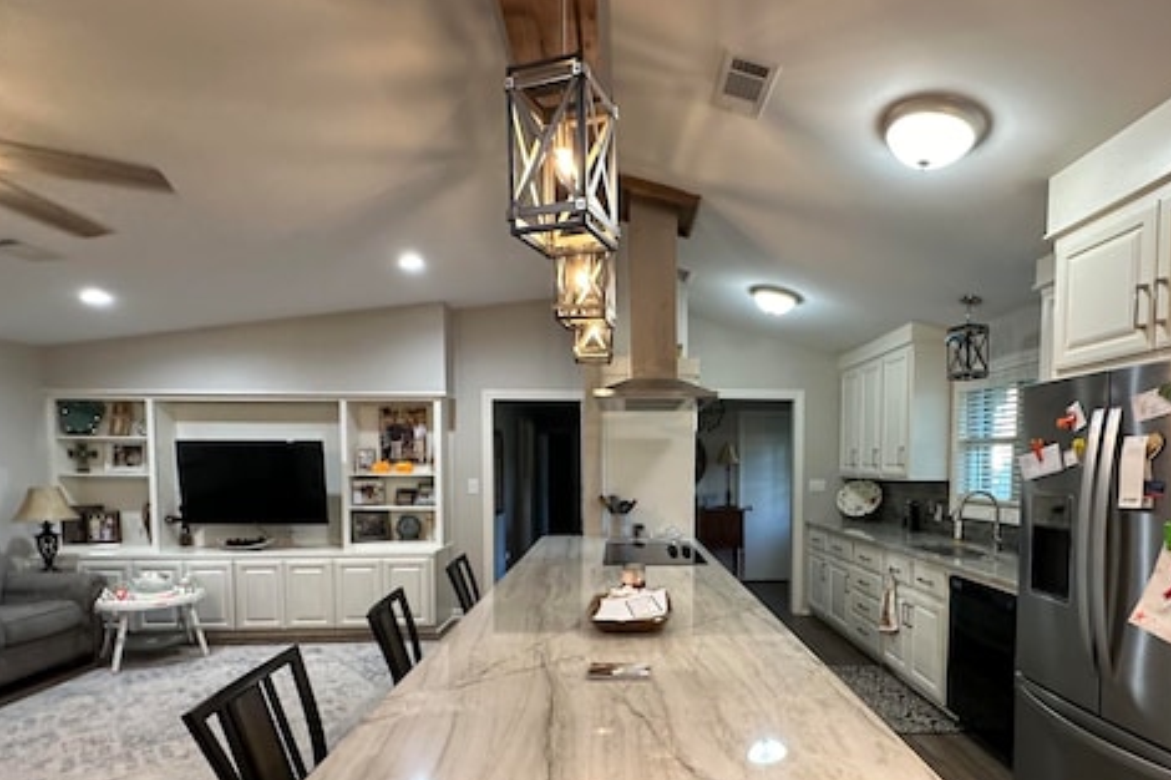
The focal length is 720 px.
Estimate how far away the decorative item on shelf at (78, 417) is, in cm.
550.8
